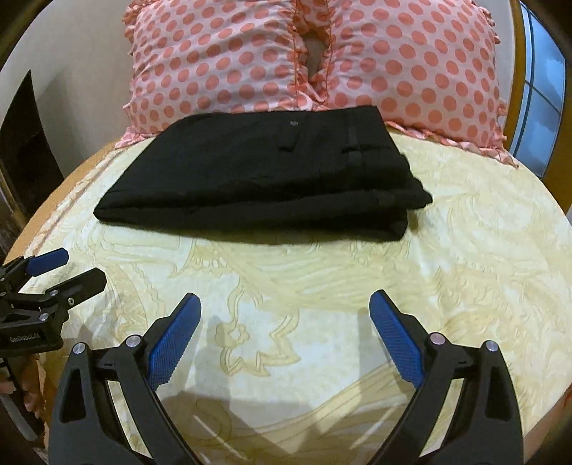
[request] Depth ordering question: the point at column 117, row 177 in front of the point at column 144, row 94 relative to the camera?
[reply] Yes.
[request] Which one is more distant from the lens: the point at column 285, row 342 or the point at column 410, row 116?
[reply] The point at column 410, row 116.
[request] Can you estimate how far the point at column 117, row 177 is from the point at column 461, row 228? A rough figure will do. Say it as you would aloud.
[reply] Forty-seven centimetres.
